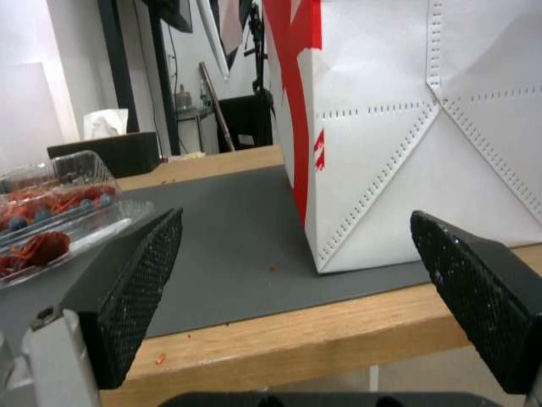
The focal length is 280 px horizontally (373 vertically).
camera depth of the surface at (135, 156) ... 68.2 centimeters
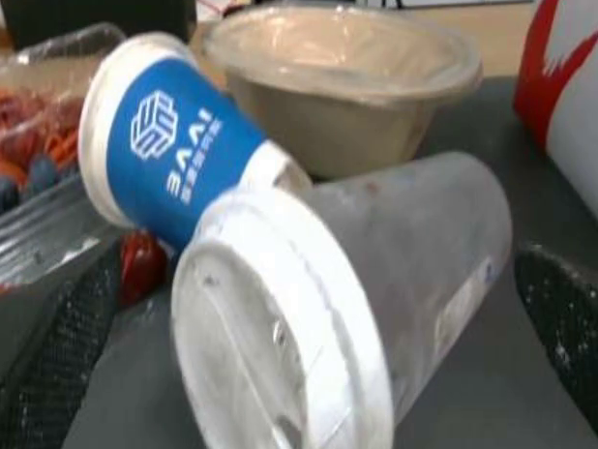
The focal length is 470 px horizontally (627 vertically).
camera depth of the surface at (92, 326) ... 10.2 centimeters
